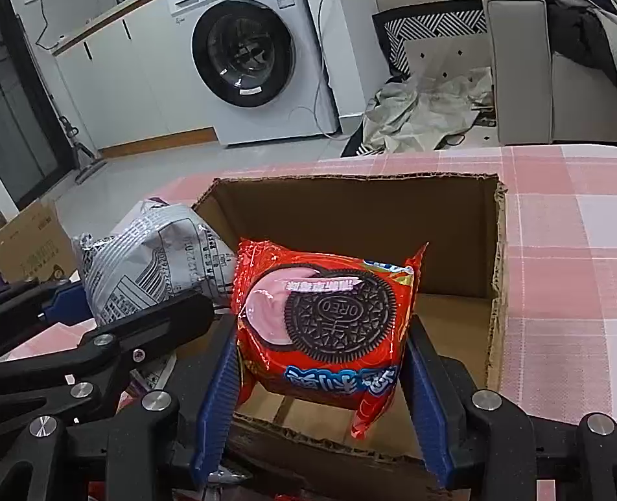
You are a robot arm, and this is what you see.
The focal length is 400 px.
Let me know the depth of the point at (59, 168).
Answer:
Estimated at 2.45 m.
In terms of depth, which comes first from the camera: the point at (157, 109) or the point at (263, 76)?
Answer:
It's the point at (263, 76).
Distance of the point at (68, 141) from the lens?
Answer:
Maybe 2.45 m.
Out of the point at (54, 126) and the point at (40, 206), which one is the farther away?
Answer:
The farther one is the point at (54, 126).
